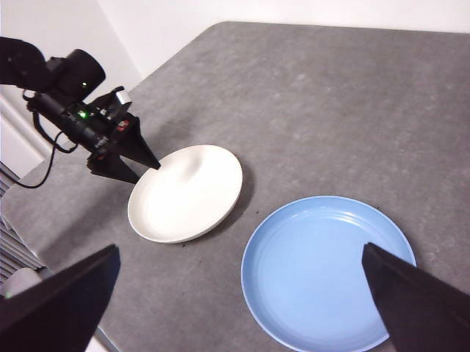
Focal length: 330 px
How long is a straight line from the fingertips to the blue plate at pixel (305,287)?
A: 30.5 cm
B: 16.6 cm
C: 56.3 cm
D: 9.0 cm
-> A
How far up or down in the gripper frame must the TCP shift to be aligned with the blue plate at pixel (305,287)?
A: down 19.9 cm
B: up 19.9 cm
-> A
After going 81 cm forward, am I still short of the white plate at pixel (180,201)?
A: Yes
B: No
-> B
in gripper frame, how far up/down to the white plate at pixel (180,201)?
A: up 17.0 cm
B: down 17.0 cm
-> B
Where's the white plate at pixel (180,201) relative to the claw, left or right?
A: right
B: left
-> B
